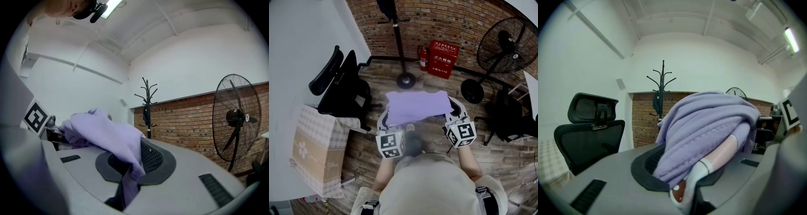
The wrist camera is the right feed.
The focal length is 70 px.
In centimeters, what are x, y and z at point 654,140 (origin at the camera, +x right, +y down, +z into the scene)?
(-36.0, 66.1, 124.3)

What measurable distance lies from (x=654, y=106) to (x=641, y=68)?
3.141ft

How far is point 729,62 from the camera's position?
1066mm

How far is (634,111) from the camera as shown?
1.322 meters

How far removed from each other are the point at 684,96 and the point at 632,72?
3.914ft

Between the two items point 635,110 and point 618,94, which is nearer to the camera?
point 618,94

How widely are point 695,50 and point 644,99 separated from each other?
149.4 cm

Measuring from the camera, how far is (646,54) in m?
1.222

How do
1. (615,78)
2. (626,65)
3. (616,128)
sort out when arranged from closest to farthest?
(616,128) < (615,78) < (626,65)

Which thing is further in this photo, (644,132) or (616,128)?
(644,132)

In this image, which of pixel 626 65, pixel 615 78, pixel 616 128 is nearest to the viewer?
pixel 616 128

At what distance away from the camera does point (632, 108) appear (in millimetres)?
1332

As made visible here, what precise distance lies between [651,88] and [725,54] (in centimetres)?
184.2

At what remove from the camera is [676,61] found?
1.160 m

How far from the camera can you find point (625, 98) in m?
1.157

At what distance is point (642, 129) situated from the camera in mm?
1279

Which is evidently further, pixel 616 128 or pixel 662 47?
pixel 662 47

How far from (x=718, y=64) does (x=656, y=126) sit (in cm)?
176.6

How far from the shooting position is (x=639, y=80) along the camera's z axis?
1190 mm

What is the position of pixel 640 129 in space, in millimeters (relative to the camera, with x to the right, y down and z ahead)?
(-647, 459, 1282)

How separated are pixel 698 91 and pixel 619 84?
1.444 m

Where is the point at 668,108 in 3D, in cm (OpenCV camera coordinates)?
(-8.5, 2.5, 126.6)

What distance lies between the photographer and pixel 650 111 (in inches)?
50.88
